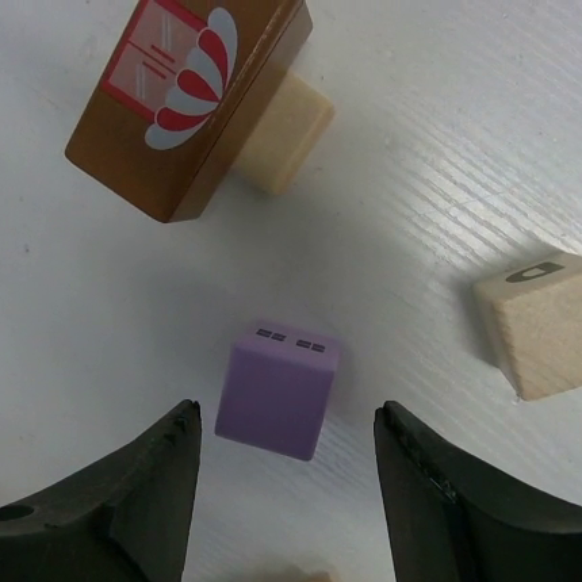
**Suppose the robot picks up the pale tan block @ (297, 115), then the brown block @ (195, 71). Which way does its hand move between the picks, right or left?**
Left.

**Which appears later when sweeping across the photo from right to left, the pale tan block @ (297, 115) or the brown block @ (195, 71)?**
The brown block.

